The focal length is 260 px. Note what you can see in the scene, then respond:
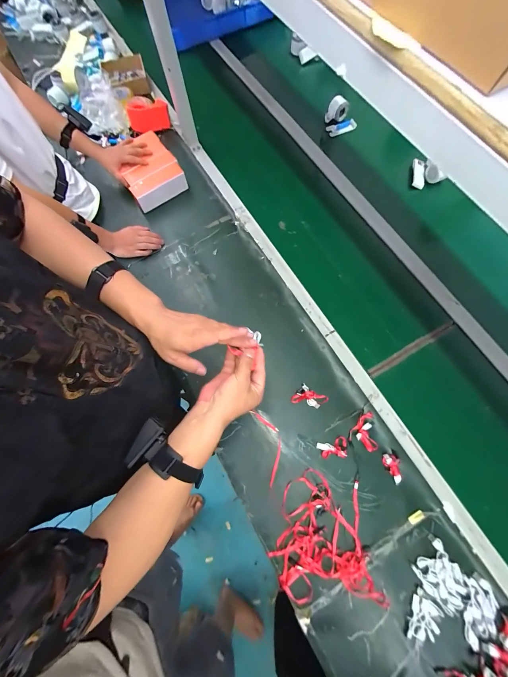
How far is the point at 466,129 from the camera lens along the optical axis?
0.802 ft

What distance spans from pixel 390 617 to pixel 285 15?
1.078m

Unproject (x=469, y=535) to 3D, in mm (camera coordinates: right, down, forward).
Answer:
(484, 442, 587)

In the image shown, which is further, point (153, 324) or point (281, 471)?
point (281, 471)

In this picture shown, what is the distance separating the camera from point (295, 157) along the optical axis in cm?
96.7

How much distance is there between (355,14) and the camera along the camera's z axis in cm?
27.8

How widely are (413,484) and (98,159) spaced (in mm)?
1276

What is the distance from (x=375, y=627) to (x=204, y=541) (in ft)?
3.063

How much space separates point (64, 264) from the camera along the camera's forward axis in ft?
1.247

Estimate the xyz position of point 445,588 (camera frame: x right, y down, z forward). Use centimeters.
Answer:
(40.9, 53.3, 55.7)

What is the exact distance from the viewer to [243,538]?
1265mm

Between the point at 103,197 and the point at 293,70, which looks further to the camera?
the point at 293,70

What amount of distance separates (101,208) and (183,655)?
1.288 meters

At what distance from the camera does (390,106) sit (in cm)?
29.3

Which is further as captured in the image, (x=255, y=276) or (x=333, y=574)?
(x=255, y=276)

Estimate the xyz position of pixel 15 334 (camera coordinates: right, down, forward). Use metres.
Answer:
(-0.202, -0.004, 0.221)

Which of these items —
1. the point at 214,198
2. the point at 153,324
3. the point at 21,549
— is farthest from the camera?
the point at 214,198

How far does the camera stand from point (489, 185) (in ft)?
0.828

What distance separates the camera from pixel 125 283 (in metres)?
0.414

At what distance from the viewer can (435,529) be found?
0.595 meters

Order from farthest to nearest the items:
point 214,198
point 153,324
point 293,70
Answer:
point 293,70 → point 214,198 → point 153,324

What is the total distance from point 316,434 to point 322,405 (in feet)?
0.244

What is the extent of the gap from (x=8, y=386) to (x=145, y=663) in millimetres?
637
